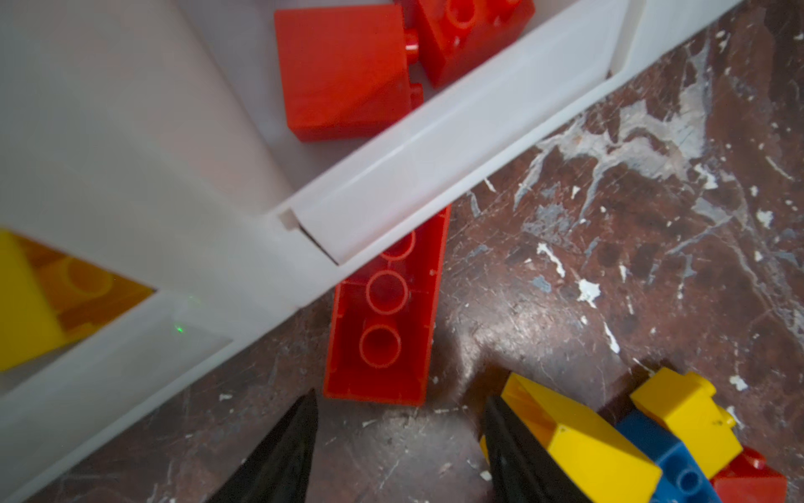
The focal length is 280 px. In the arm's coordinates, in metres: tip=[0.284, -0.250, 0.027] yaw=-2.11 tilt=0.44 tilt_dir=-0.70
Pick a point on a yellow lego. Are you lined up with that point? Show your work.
Yellow lego: pixel (674, 399)
Where the gripper would land: (397, 384)
Gap right in the picture ≈ 0.105 m
Gap up in the picture ≈ -0.005 m
Picture right, in the arm's axes = (cos(yaw), sin(yaw)) = (cos(-2.11), sin(-2.11)) = (-0.513, -0.858)
Picture up, in the arm's axes = (-sin(yaw), cos(yaw)) = (0.858, -0.513)
Move = gap right × picture right + gap up × picture up = 0.105 × (-0.513, -0.858) + (-0.005) × (0.858, -0.513) = (-0.058, -0.088) m
Goal = tip + move = (0.284, -0.250) + (-0.058, -0.088) = (0.226, -0.338) m
Distance to move = √((-0.058)² + (-0.088)²) = 0.105 m
Lined up (within 0.02 m)? 0.105 ≥ 0.02, so no
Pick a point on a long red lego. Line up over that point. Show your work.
Long red lego: pixel (386, 299)
Where the gripper would land: (397, 384)
Gap right in the picture ≈ -0.004 m
Gap up in the picture ≈ 0.036 m
Picture right, in the arm's axes = (cos(yaw), sin(yaw)) = (cos(-2.11), sin(-2.11)) = (-0.513, -0.858)
Picture up, in the arm's axes = (-sin(yaw), cos(yaw)) = (0.858, -0.513)
Move = gap right × picture right + gap up × picture up = -0.004 × (-0.513, -0.858) + 0.036 × (0.858, -0.513) = (0.033, -0.015) m
Goal = tip + move = (0.284, -0.250) + (0.033, -0.015) = (0.317, -0.265) m
Distance to move = √(0.033² + (-0.015)²) = 0.036 m
Lined up before the move (within 0.02 m)? 0.036 ≥ 0.02, so no
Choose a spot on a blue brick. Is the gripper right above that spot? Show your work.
Blue brick: pixel (685, 486)
Where the gripper would land: (397, 384)
Gap right in the picture ≈ 0.104 m
Gap up in the picture ≈ -0.031 m
Picture right, in the arm's axes = (cos(yaw), sin(yaw)) = (cos(-2.11), sin(-2.11)) = (-0.513, -0.858)
Picture up, in the arm's axes = (-sin(yaw), cos(yaw)) = (0.858, -0.513)
Move = gap right × picture right + gap up × picture up = 0.104 × (-0.513, -0.858) + (-0.031) × (0.858, -0.513) = (-0.080, -0.073) m
Goal = tip + move = (0.284, -0.250) + (-0.080, -0.073) = (0.204, -0.323) m
Distance to move = √((-0.080)² + (-0.073)²) = 0.108 m
Lined up (within 0.02 m)? 0.108 ≥ 0.02, so no
